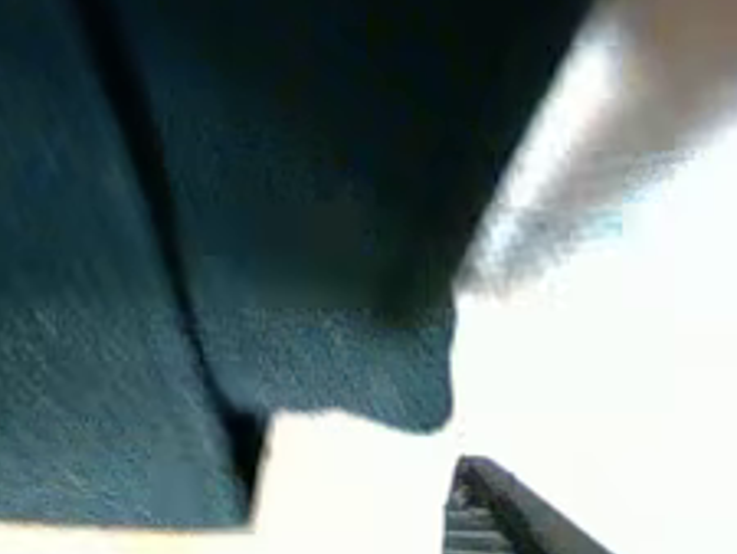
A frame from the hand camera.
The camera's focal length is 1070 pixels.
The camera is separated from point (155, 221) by 9.0 centimetres.
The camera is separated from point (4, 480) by 10.5 centimetres.
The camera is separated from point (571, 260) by 10.3 centimetres.
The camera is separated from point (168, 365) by 9.9 centimetres.
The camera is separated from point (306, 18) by 8.3 centimetres.
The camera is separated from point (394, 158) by 9.3 centimetres.
